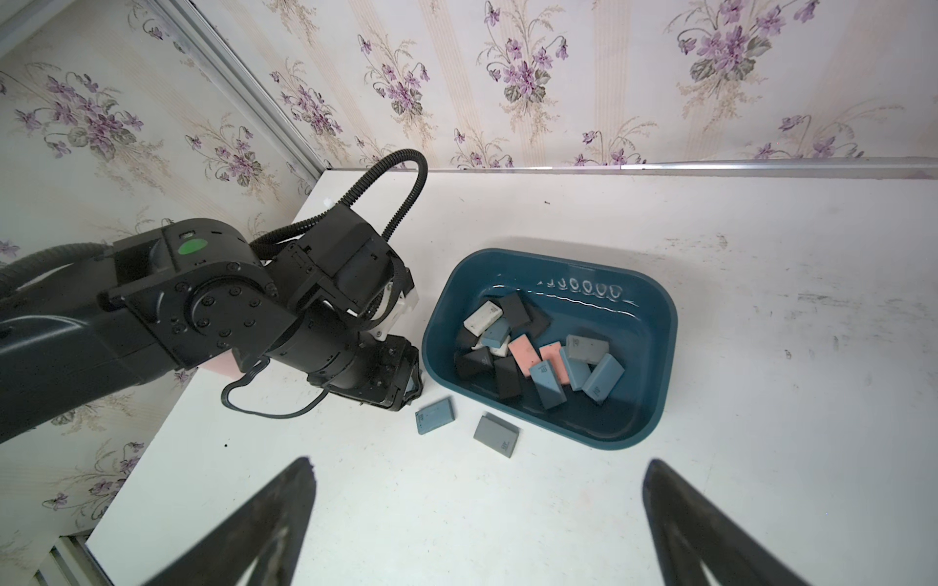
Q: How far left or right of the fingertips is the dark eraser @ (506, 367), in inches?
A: Probably 1.5in right.
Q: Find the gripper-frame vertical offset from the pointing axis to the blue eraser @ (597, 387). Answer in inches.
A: It's 5.6in down.
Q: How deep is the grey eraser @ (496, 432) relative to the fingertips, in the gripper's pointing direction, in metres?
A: Around 0.194m to go.
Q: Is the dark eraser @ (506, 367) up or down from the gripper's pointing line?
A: Move down.
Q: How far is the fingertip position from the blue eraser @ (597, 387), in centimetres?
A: My estimate: 27.5cm.
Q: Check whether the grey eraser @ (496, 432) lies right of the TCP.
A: yes
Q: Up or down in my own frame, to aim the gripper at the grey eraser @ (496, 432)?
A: Move down.
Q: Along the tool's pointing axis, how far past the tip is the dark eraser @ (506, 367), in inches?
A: Estimated 9.7in.
